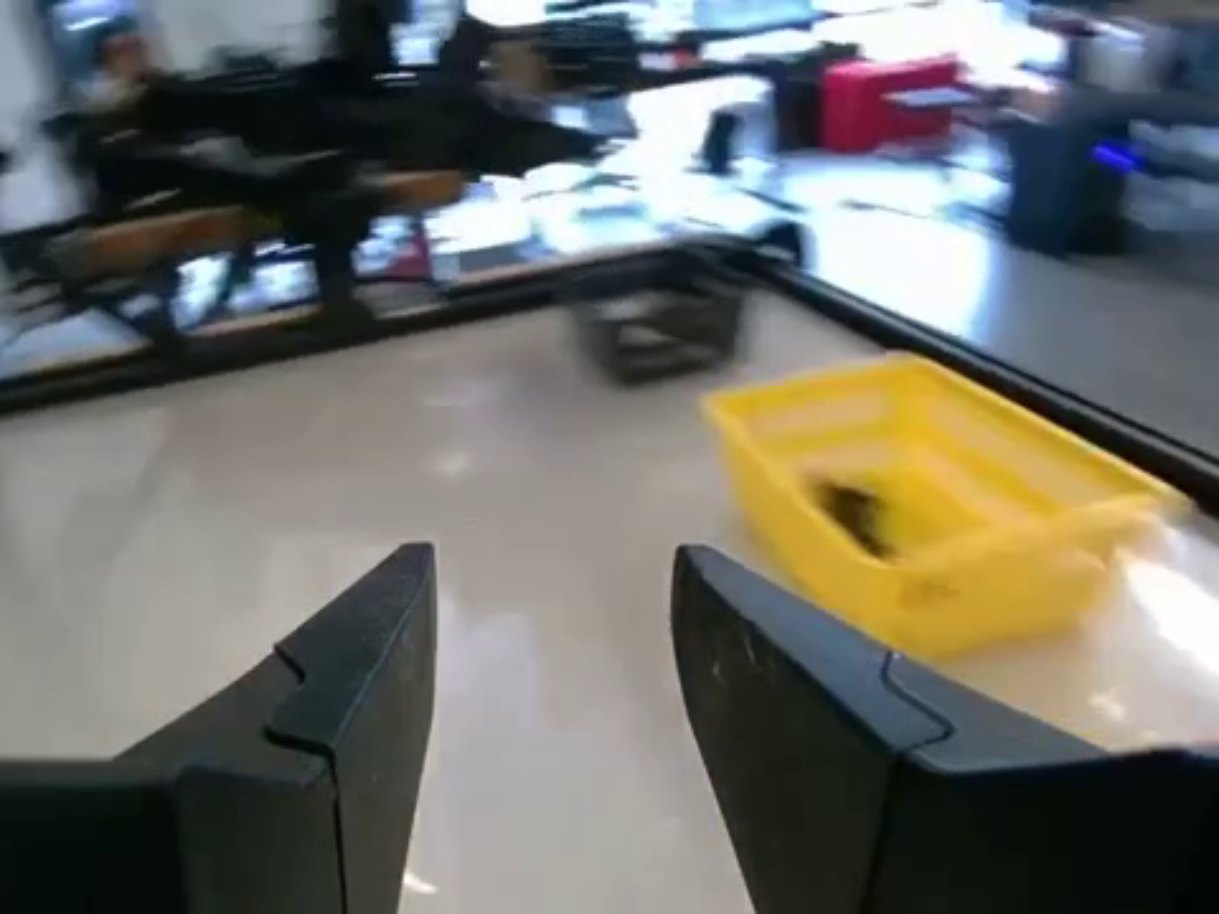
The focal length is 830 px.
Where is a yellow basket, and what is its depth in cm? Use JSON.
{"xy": [869, 422], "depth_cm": 41.3}
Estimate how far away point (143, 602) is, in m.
0.390
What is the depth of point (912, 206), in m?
3.493
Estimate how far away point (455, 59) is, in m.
0.553
